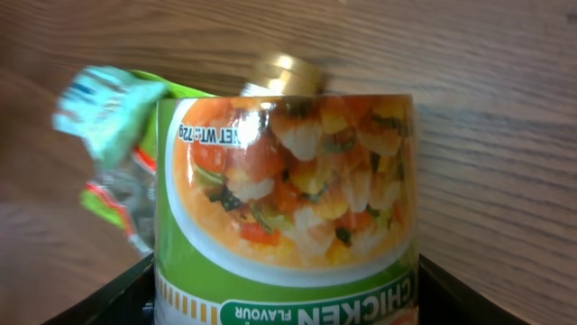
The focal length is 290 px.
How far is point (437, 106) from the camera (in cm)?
20.0
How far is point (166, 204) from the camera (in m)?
0.066
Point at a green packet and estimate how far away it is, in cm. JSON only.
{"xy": [117, 197], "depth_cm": 27.7}
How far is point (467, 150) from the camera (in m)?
0.194
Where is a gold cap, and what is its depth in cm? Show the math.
Position in the image: (283, 73)
Opposite edges: (256, 64), (319, 87)
Span in pixels = sqrt((319 - 256)**2 + (87 - 64)**2) = 67 px
Real span ~ 4.6 cm
Depth = focal length * real span / span in pixels = 290 * 4.6 / 67 = 19.9 cm
